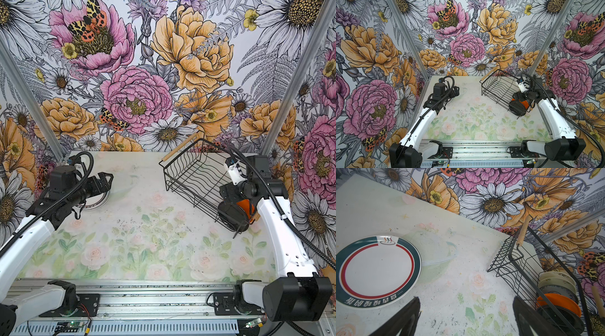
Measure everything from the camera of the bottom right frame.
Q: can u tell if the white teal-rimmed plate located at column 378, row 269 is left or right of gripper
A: left
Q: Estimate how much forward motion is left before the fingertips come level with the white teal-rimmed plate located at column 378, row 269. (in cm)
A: around 14.0 centimeters
